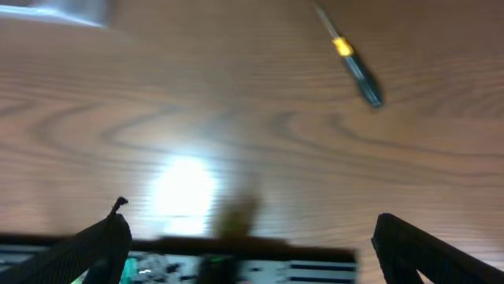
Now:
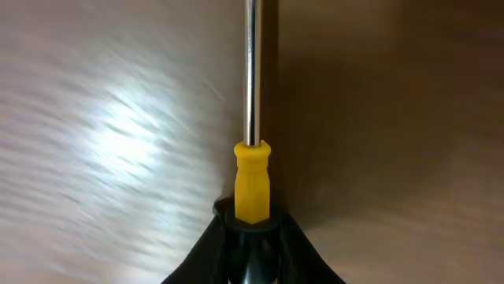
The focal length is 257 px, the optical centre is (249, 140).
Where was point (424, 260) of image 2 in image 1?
[387, 54]
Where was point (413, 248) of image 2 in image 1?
[382, 51]
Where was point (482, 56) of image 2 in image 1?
out of view
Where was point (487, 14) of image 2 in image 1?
out of view
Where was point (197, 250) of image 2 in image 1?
on the gripper
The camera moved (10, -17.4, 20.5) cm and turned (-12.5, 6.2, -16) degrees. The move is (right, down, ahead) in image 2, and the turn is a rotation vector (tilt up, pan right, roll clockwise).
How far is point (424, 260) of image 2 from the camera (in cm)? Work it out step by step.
Match in image 1: (387, 54)
Lens distortion: small
Without the rotation = (387, 54) rotated by (12.5, -6.2, 16) degrees = (389, 34)
Shift in y = 34 − 260 = -226 px
Pixels from centre = 34 − 140 = -106 px
Depth = (focal length × move down − pixels from centre × move ahead) ÷ shift = (257 × (-17.4) − (-106) × 20.5) ÷ (-226) = (-4471.8 − (-2173)) ÷ (-226) = -2298.8 ÷ (-226) = 10.2 cm
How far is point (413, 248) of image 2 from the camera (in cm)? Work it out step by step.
Match in image 1: (382, 51)
Lens distortion: small
Without the rotation = (382, 51) rotated by (12.5, -6.2, 16) degrees = (386, 30)
Shift in y = 30 − 248 = -218 px
Pixels from centre = 30 − 140 = -110 px
Depth = (focal length × move down − pixels from centre × move ahead) ÷ shift = (257 × (-17.4) − (-110) × 20.5) ÷ (-218) = (-4471.8 − (-2255)) ÷ (-218) = -2216.8 ÷ (-218) = 10.2 cm
